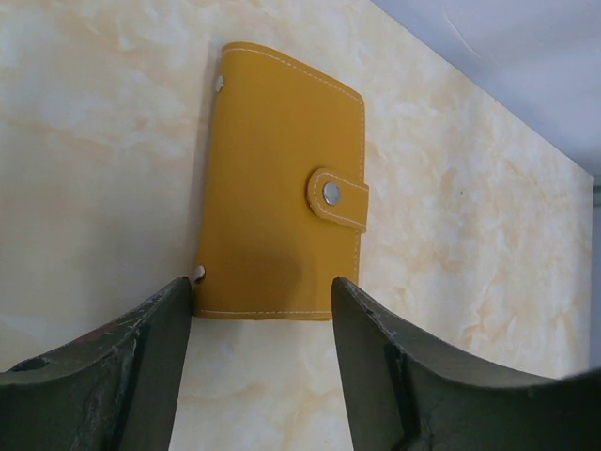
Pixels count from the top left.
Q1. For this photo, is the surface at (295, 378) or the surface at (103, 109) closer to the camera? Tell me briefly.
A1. It's the surface at (103, 109).

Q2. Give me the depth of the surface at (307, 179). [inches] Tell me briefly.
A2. 6.6 inches from the camera.

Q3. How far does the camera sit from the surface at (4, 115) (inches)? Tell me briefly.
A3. It's 4.5 inches away.

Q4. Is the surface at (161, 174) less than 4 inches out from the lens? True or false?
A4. false

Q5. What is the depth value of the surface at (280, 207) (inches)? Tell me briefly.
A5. Maybe 6.3 inches.

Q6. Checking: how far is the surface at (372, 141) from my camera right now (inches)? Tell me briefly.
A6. I'd say 8.7 inches.

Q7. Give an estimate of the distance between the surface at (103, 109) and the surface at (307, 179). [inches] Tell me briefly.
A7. About 3.2 inches apart.

